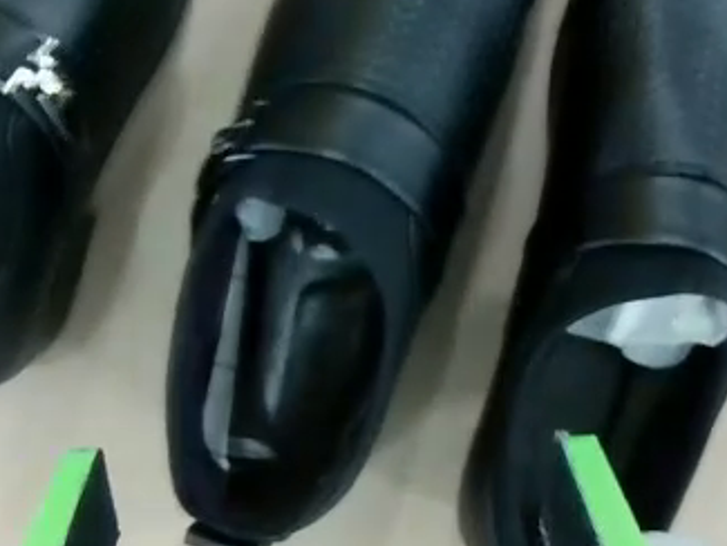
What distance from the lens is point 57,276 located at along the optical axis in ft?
0.945

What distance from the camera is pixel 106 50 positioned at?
0.834 feet

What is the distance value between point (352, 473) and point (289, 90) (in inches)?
4.39

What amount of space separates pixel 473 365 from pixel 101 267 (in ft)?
0.501

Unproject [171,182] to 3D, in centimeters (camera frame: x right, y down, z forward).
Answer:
(-7.5, -3.5, 30.8)

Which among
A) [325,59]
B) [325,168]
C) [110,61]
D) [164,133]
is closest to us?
[325,168]

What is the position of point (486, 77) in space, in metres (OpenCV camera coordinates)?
(0.039, -0.060, 0.245)

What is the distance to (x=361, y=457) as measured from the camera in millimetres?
231

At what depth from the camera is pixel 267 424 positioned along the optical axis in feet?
0.717

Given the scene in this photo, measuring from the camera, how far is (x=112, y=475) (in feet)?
1.095

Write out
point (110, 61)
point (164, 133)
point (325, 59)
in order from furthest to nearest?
1. point (164, 133)
2. point (110, 61)
3. point (325, 59)

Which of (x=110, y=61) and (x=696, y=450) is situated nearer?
(x=696, y=450)

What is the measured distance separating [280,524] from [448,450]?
10.9 centimetres

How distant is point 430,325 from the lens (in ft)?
1.009

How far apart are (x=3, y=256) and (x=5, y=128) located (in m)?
0.043

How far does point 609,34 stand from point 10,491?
0.315 metres

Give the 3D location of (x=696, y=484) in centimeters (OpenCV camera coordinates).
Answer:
(13.7, 8.8, 30.8)

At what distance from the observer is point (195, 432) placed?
0.721 feet

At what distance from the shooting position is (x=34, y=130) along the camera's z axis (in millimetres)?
234

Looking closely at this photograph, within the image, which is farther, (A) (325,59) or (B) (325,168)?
(A) (325,59)

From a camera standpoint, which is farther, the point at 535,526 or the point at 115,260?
the point at 115,260

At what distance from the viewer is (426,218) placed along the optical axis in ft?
0.716

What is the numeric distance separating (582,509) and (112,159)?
9.70 inches
